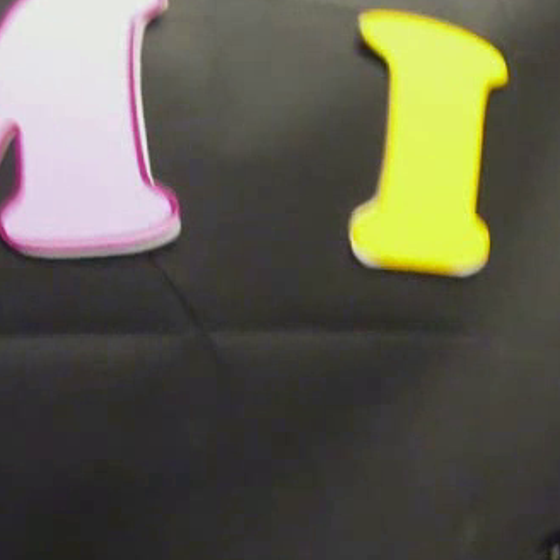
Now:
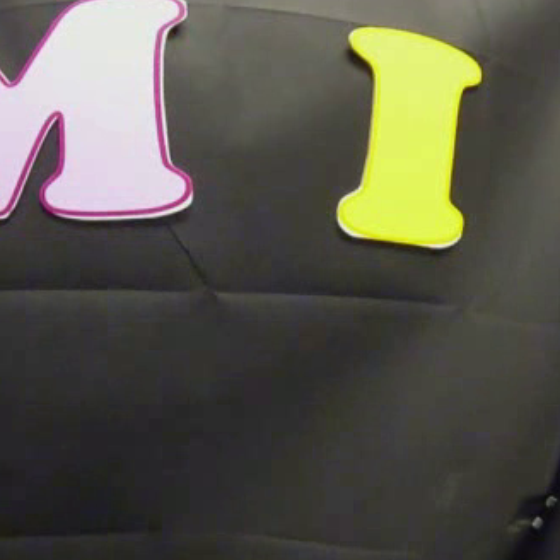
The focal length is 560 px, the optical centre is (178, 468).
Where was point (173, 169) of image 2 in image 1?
[154, 188]
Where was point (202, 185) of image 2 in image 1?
[189, 205]
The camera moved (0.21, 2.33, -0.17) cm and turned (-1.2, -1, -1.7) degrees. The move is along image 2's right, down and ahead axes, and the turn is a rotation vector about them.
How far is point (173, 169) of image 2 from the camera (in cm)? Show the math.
Same point in image 1: (154, 188)
Lens distortion: too large to triangulate
Estimated depth ≈ 52.9 cm
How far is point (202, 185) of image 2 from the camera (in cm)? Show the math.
Same point in image 1: (189, 205)
Lens distortion: too large to triangulate
Estimated depth ≈ 53.8 cm
